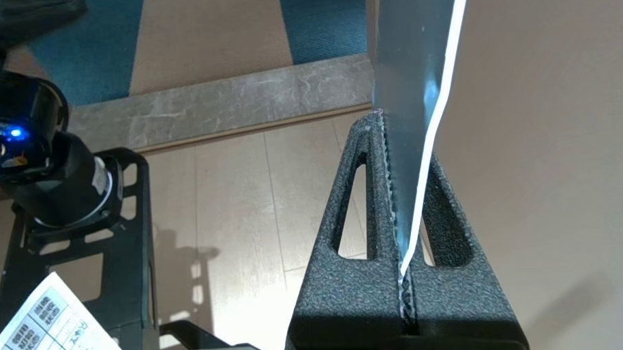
Prompt: Of the two, point column 581, row 295 and point column 217, row 207, which one is farther back? Return JSON.
Response: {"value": "point column 217, row 207"}

Prompt: Measure how far point column 581, row 295 and point column 215, row 150 are from each other. Answer in inches. Return JSON.
Response: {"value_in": 40.1}

Prompt: Point column 569, row 233 is how far from point column 45, row 260, in inches? Return JSON.
Response: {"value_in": 21.3}

